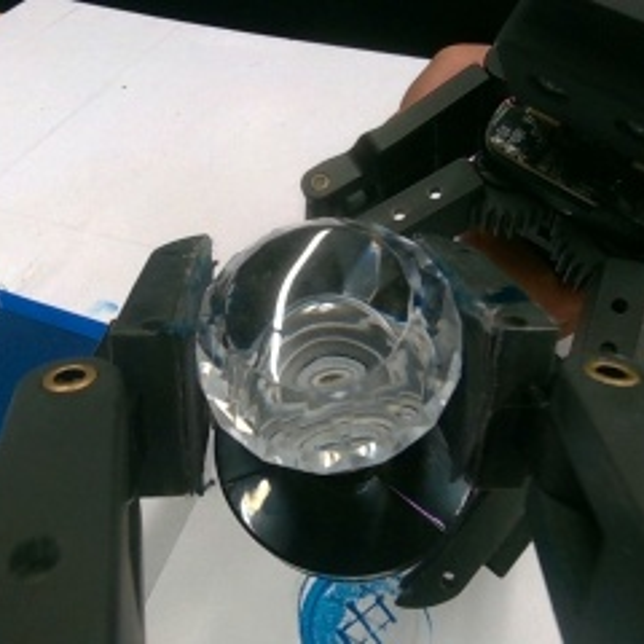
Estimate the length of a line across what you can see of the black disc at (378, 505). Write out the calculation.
Physical size ≈ 3.8 cm
Edges: (232, 505), (460, 505)
Size in pixels = 460 - 232 = 228 px
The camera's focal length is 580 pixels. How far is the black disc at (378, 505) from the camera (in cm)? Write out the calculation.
Depth = focal length * physical size / size in pixels = 580 * 3.8 / 228 = 9.7 cm
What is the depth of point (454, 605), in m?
0.19
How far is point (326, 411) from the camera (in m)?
0.08
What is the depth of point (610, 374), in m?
0.08
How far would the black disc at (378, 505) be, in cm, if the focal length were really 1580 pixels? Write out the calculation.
Depth = focal length * physical size / size in pixels = 1580 * 3.8 / 228 = 26.3 cm
